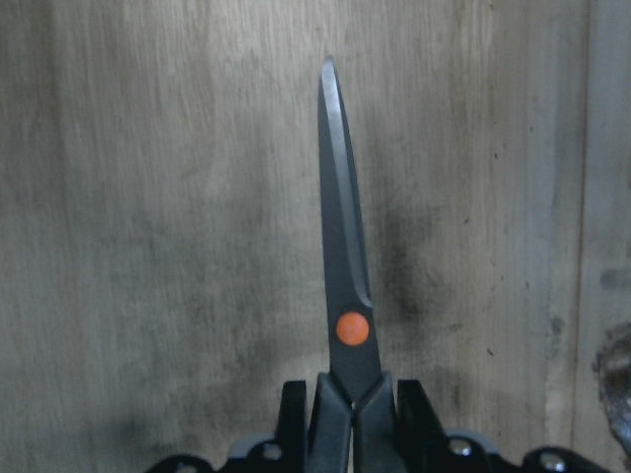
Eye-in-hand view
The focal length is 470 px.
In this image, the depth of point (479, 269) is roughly 185 millimetres.
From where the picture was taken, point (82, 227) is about 166 millimetres away.
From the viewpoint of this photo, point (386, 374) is 144 millimetres away.
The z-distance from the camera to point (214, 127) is 165 millimetres.
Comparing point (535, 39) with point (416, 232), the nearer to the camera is point (535, 39).
